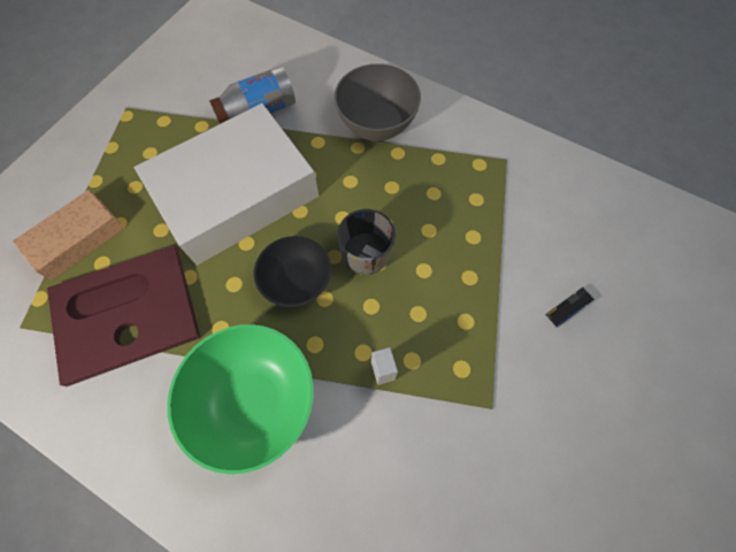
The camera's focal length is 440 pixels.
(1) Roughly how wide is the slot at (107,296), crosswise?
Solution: approx. 1.3 inches
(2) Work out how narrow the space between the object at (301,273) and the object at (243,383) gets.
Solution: approx. 1.3 inches
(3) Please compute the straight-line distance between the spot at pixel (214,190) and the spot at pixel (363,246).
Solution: approx. 6.9 inches
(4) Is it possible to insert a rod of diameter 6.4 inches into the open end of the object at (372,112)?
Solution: no
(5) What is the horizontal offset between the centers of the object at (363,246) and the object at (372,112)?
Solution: approx. 7.5 inches
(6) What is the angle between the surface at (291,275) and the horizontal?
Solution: approx. 0°
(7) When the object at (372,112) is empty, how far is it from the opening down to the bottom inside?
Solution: approx. 1.7 inches
